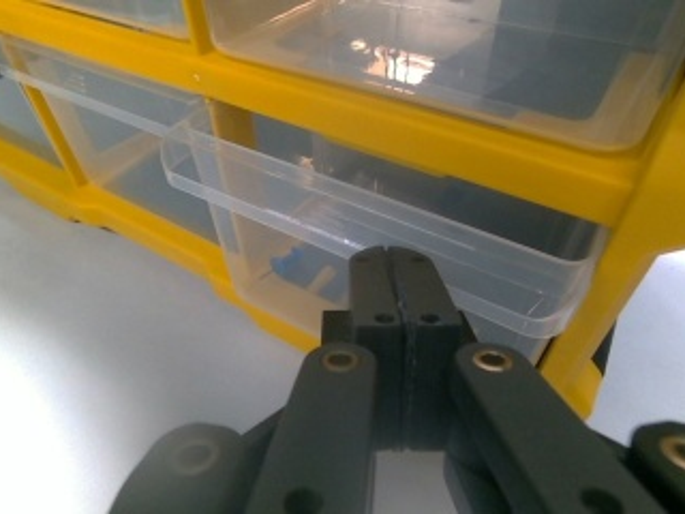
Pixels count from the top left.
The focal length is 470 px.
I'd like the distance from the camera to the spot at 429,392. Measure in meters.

About 0.080 meters

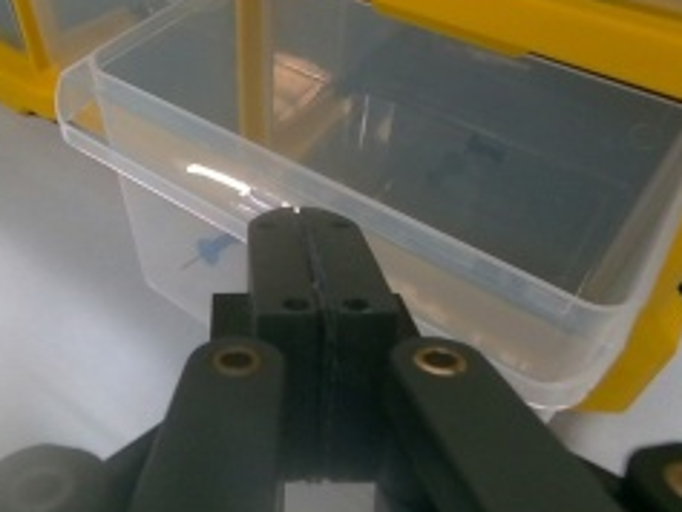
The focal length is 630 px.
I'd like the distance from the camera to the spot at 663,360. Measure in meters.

About 0.168 meters

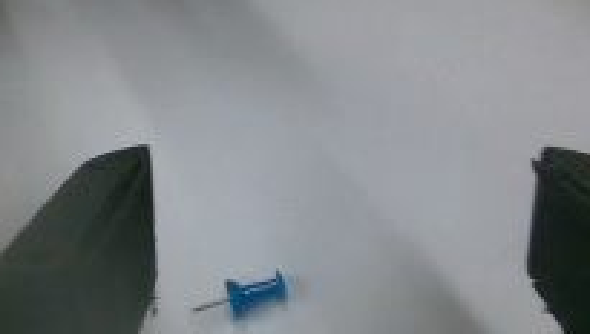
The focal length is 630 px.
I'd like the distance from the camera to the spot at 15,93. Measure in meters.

About 0.198 meters

